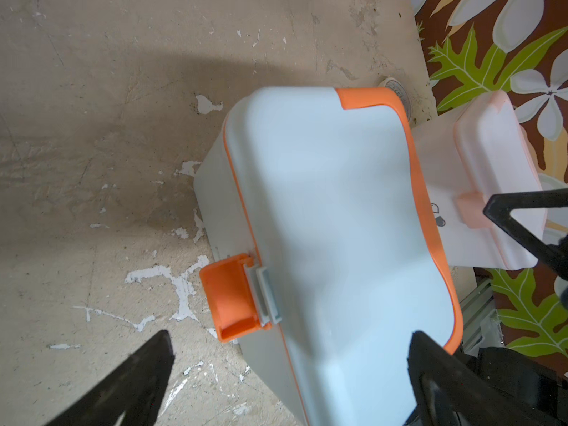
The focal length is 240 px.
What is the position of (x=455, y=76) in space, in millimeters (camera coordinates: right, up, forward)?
(418, 312, 568)

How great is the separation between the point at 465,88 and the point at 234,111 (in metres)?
0.66

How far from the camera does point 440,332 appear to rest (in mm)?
176

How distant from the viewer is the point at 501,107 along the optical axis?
31.7cm

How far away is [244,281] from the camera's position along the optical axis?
148 mm

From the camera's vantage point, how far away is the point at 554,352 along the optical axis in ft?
1.61

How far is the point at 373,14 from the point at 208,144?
0.45 meters

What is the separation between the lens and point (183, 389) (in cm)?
22.6

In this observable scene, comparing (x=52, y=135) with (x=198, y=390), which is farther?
(x=198, y=390)

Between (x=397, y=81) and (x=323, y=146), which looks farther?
(x=397, y=81)

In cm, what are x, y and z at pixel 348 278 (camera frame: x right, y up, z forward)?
(3.8, -3.6, 13.9)

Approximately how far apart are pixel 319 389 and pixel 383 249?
86 mm

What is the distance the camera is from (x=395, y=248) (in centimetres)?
16.5

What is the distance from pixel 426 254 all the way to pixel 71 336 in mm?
283

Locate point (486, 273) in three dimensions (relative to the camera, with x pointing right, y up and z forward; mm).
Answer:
(490, -137, 568)

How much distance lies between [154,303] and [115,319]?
29mm

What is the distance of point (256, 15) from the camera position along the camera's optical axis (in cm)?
32.3

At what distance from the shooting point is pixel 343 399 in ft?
0.42

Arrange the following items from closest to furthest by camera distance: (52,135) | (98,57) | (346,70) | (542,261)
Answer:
1. (542,261)
2. (52,135)
3. (98,57)
4. (346,70)

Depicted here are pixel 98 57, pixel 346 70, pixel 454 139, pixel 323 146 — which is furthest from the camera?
pixel 346 70

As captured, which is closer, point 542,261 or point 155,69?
point 542,261

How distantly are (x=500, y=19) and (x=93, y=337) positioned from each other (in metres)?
0.82

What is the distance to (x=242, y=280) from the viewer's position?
0.15m
